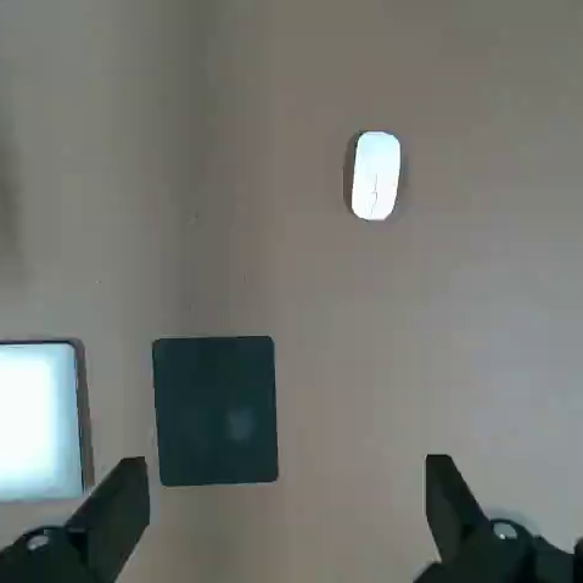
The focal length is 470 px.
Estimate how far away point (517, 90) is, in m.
0.61
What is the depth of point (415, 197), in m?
0.62
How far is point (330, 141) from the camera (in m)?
0.61
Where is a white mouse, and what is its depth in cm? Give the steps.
Position in the image: (379, 150)
Opposite edges: (371, 219), (381, 131)
Size in the image = √((381 - 371)² + (219 - 131)²) = 89 px
Real size ≈ 11.1 cm
Depth = focal length × real size / size in the image = 470 × 11.1 / 89 = 58.6 cm
